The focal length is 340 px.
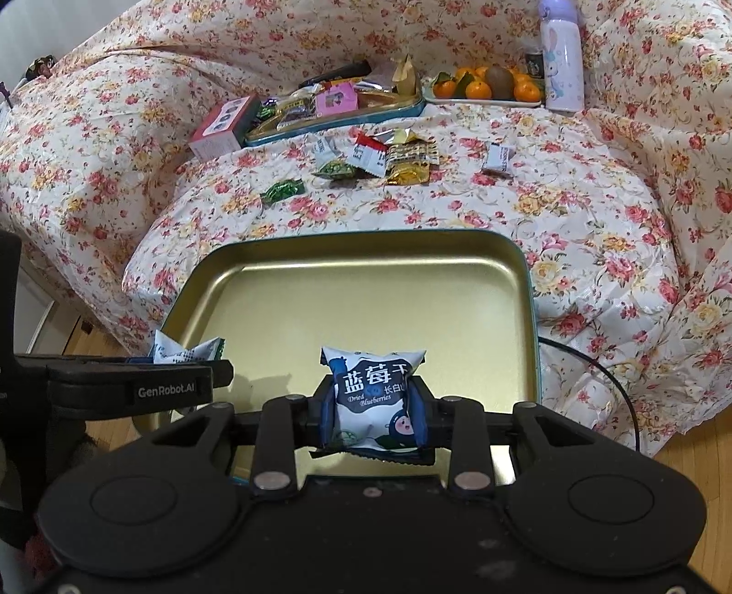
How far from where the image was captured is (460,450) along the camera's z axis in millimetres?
66

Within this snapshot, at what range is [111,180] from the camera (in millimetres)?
406

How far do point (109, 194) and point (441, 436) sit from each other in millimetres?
591

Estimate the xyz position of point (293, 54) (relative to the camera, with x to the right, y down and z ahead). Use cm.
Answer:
(-16.3, -48.9, 53.6)

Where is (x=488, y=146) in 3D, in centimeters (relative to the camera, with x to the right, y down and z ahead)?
(14.3, -19.4, 38.2)

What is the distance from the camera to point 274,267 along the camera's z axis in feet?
1.100

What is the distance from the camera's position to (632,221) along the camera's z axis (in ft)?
0.863

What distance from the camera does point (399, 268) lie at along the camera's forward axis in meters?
0.298

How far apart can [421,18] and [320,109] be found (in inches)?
9.80

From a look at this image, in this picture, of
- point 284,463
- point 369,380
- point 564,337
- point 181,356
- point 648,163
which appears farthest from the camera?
point 648,163

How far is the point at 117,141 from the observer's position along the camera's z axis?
0.406 m

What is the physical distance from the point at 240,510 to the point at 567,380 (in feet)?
0.915

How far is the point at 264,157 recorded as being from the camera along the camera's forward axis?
49.7cm

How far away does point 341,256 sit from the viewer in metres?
0.314

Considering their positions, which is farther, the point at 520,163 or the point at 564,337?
the point at 520,163

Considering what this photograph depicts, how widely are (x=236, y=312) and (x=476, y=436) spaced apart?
0.291m

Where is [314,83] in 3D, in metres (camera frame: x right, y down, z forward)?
(-0.116, -0.411, 0.548)

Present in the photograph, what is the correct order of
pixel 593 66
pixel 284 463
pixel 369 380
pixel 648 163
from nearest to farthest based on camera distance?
pixel 284 463, pixel 369 380, pixel 648 163, pixel 593 66

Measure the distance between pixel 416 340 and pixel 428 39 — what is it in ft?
1.796

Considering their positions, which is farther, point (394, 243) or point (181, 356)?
point (394, 243)

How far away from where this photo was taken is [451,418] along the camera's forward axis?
0.090m

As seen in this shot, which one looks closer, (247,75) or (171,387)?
(171,387)

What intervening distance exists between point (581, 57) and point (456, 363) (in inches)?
19.75
